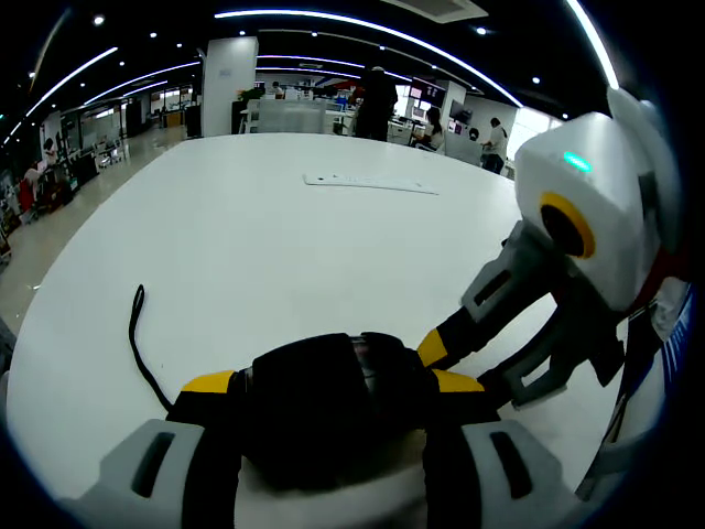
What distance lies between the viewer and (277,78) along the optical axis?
14.807ft

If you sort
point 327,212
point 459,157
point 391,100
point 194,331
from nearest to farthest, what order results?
1. point 194,331
2. point 327,212
3. point 459,157
4. point 391,100

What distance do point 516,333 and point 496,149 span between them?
14.988ft

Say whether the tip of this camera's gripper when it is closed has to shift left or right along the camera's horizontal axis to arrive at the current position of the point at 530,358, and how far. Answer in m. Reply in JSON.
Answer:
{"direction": "right", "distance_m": 0.091}

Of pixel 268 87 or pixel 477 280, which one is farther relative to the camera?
pixel 268 87

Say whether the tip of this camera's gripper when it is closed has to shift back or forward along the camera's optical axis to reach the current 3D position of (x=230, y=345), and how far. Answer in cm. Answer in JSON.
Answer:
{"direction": "forward", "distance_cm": 3.5}

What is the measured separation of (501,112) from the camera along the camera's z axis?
4.03 metres

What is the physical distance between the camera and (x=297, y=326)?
174 millimetres

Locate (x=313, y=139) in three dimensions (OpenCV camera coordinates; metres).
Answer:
(-0.106, -0.473, 0.755)

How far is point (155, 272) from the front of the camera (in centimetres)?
18.3

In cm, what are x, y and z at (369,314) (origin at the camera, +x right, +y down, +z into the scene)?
(2.3, 3.9, 19.5)

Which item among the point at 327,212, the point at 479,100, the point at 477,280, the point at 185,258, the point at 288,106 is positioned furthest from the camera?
the point at 479,100

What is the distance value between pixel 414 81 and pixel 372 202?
3878 mm

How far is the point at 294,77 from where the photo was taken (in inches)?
180.99

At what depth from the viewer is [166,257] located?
0.664 feet

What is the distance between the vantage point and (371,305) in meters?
0.20

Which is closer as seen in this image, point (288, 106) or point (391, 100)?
point (288, 106)

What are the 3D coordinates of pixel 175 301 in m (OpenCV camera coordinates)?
(-0.147, 0.029, 0.166)

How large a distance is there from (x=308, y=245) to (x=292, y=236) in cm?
2.5

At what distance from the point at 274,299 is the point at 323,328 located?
0.162ft

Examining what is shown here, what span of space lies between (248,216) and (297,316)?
0.562ft

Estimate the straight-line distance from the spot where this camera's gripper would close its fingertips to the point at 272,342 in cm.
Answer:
7.0

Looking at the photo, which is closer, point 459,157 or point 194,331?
point 194,331

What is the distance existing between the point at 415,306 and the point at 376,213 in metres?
0.18

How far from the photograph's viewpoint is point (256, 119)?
225.8 cm

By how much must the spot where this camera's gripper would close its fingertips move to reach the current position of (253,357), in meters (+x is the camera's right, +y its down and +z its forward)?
(-0.066, 0.004, 0.032)

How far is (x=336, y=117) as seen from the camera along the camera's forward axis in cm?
272.4
